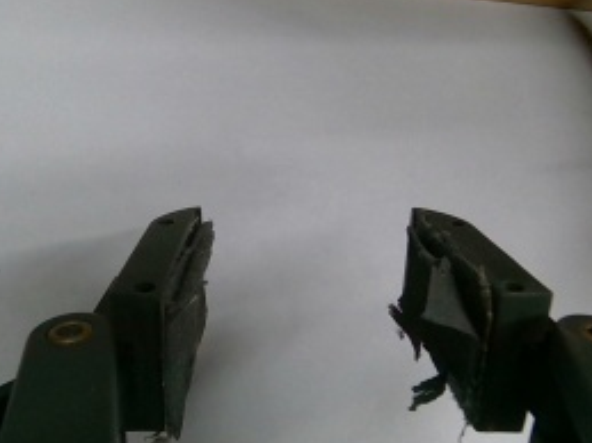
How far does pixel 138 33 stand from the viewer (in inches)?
6.56

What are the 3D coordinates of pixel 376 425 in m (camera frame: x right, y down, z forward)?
(0.022, 0.058, 0.141)

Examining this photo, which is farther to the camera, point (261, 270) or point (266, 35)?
point (266, 35)

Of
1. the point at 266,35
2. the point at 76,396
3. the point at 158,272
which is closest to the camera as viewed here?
the point at 76,396

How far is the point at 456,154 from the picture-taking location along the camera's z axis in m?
0.21

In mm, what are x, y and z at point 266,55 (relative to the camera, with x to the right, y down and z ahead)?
(-12, -63, 188)

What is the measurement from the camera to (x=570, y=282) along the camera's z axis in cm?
20.8

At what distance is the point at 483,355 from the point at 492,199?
146mm

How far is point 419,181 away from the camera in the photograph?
194 mm

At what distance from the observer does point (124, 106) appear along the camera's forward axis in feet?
0.50

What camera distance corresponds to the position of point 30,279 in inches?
4.63

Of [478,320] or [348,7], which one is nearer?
[478,320]

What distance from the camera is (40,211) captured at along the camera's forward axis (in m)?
0.13

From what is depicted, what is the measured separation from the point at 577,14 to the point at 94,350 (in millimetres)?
372

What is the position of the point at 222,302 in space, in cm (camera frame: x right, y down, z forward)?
(-2.1, 2.3, 13.7)

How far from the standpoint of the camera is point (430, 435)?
14.8 centimetres

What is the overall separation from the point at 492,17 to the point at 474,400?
26.0 cm

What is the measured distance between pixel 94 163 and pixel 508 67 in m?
0.22

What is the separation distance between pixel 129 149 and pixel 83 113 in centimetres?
1.7

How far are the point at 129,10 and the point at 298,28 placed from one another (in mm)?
68

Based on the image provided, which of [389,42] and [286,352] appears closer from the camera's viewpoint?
[286,352]

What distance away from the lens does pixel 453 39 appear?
252mm

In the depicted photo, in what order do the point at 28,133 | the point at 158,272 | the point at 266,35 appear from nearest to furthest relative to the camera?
1. the point at 158,272
2. the point at 28,133
3. the point at 266,35
